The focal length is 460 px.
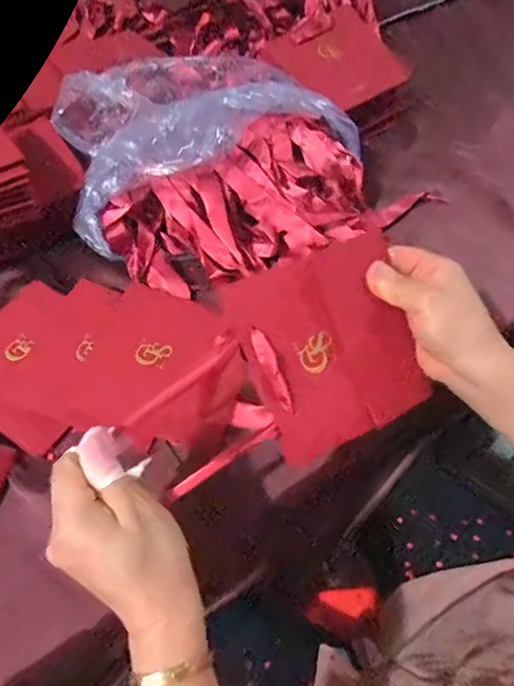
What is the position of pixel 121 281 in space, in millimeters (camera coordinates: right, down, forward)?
(-150, -67, 512)

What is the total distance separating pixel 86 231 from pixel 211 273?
0.145 meters

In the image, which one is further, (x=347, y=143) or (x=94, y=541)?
(x=347, y=143)

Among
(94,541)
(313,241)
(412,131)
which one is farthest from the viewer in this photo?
(412,131)

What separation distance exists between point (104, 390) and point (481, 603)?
0.389 m

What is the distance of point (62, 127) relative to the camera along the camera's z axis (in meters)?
0.530

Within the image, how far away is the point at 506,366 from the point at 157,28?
2.595 ft

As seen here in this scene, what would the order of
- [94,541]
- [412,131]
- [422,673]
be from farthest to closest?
[412,131] > [422,673] > [94,541]

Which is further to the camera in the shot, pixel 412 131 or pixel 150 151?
pixel 412 131

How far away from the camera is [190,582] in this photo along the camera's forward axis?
10.81 inches

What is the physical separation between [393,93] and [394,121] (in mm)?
40

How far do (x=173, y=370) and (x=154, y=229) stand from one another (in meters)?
0.179

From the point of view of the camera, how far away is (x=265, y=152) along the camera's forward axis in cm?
51.2

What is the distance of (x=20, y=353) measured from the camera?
44.6cm

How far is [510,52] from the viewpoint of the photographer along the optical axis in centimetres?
72.0

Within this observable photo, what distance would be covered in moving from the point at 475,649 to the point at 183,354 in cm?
33.9

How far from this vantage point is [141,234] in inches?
19.93

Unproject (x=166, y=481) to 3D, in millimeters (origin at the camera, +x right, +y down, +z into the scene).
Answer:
(-77, 118, 393)

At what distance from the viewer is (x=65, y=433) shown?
41.4 cm

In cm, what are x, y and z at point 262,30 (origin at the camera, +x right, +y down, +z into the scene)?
(0.8, -45.5, 67.5)

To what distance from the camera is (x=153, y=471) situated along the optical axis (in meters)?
0.393

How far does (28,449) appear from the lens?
40.1cm
